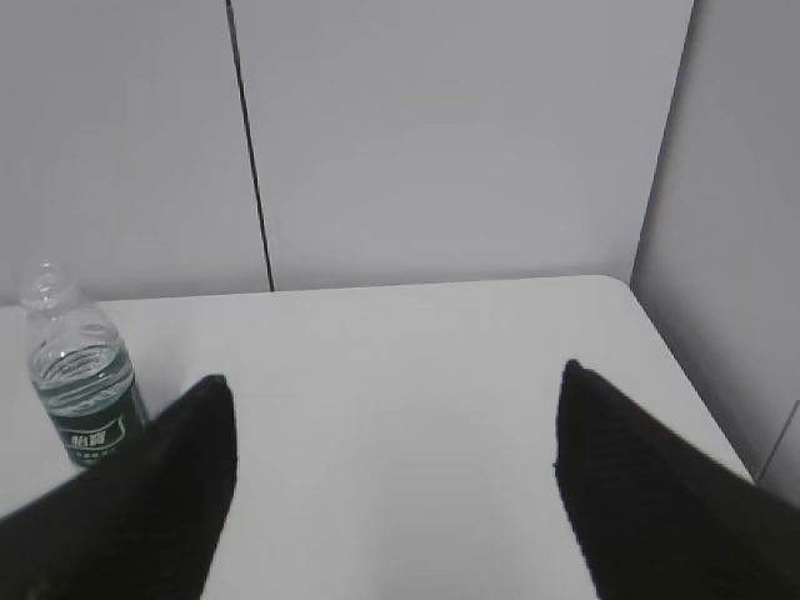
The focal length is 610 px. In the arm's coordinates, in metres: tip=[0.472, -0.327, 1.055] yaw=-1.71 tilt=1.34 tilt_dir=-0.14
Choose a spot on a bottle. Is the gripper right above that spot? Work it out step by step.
Bottle: pixel (81, 381)
Going straight down, the gripper lands: below the image
Error right in the image ≈ -0.198 m
Error up in the image ≈ 0.194 m
Image right, in the arm's axes = (cos(yaw), sin(yaw)) = (cos(-1.71), sin(-1.71)) = (-0.139, -0.990)
Image up, in the arm's axes = (-sin(yaw), cos(yaw)) = (0.990, -0.139)
Move = error right × image right + error up × image up = -0.198 × (-0.139, -0.990) + 0.194 × (0.990, -0.139) = (0.220, 0.169) m
Target = tip + move = (0.472, -0.327) + (0.220, 0.169) = (0.692, -0.158) m
Length of the move = √(0.220² + 0.169²) = 0.277 m
Lined up (within 0.02 m)? 0.277 ≥ 0.02, so no
